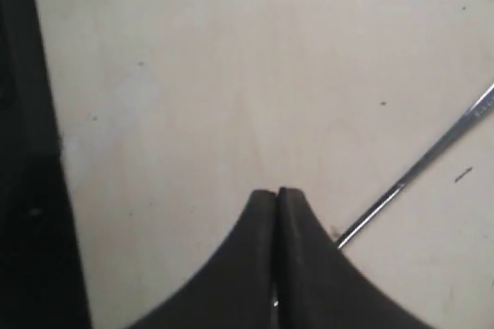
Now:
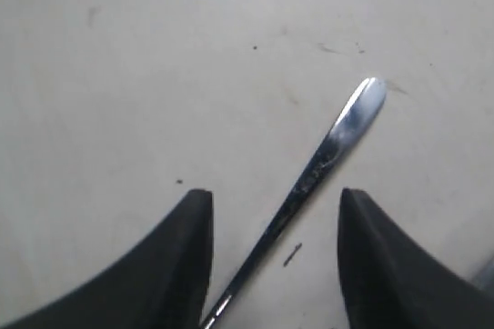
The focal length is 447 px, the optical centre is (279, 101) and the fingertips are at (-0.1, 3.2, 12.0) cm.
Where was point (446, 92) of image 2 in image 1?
out of view
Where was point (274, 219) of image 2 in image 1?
[448, 131]
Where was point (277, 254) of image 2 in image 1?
[447, 163]
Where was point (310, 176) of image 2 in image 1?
[483, 104]
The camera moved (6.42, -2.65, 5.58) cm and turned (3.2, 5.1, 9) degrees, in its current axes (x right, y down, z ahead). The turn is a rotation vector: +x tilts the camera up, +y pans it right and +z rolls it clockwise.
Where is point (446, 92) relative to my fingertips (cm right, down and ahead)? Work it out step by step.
In image 1: out of view, so can't triangulate
Estimated depth: about 16.3 cm
Right of the camera = (x - centre x) * depth / focal length = (446 - 279) * 16.3 / 447 = 6.1 cm
Down from the camera = (y - centre y) * depth / focal length = (92 - 101) * 16.3 / 447 = -0.3 cm
Offset = (right, down, depth) - fingertips = (6.1, -0.3, 16.3) - (-0.1, 3.2, 12.0) = (6.2, -3.5, 4.3) cm
Between the fingers? no
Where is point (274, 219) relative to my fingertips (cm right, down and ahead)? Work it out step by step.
In image 1: (448, 131)
Lens distortion: small
Corrected for the turn = (448, 131) rotated by (-3.2, -5.1, -9) degrees = (409, 132)
Shift in x = 409 - 274 = 135 px
Pixels from centre = 409 - 279 = 130 px
Depth = (focal length * move right - pixels from centre * move ahead) / shift = (447 * 6.42 - 130 * 5.58) / 135 = (2869.74 - 725.4) / 135 = 2144.34 / 135 = 15.9 cm
Right of the camera = (x - centre x) * depth / focal length = (274 - 279) * 15.9 / 447 = -0.2 cm
Down from the camera = (y - centre y) * depth / focal length = (219 - 101) * 15.9 / 447 = 4.2 cm
Offset = (right, down, depth) - fingertips = (-0.2, 4.2, 15.9) - (-0.1, 3.2, 12.0) = (-0.1, 1.0, 3.9) cm
Between the fingers? no
